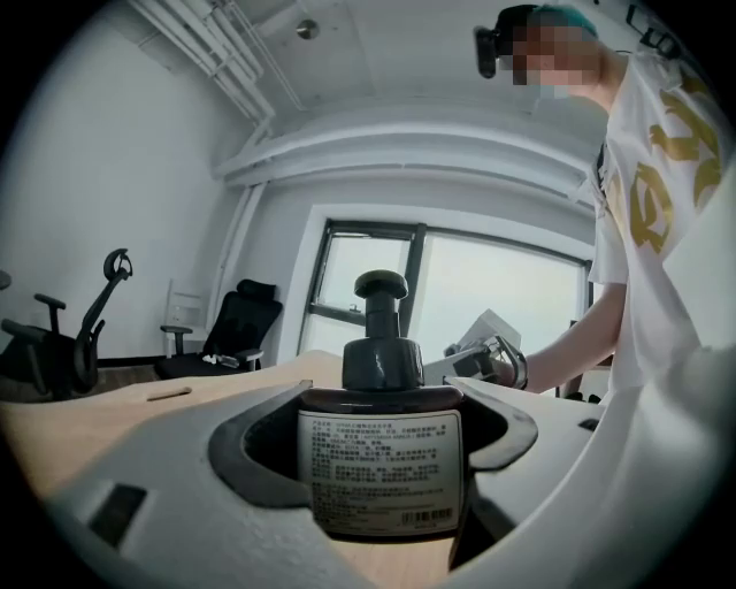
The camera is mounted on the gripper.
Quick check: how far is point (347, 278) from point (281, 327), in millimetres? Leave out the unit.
709
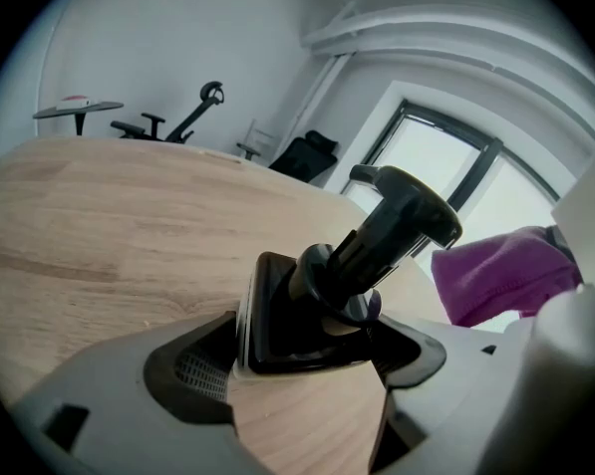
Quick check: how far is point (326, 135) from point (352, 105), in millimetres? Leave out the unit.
406
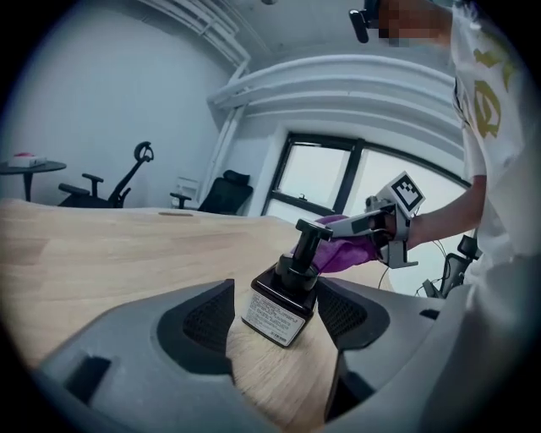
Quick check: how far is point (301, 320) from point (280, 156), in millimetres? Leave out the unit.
1730
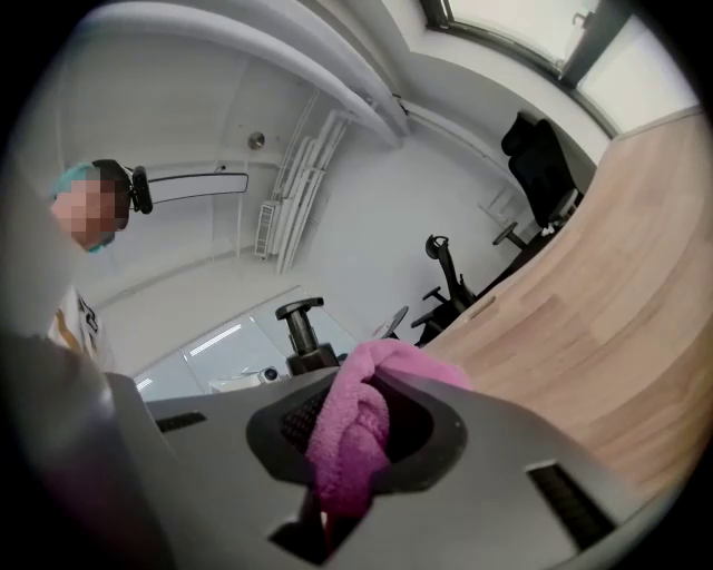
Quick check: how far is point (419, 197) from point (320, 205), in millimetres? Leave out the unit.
1549
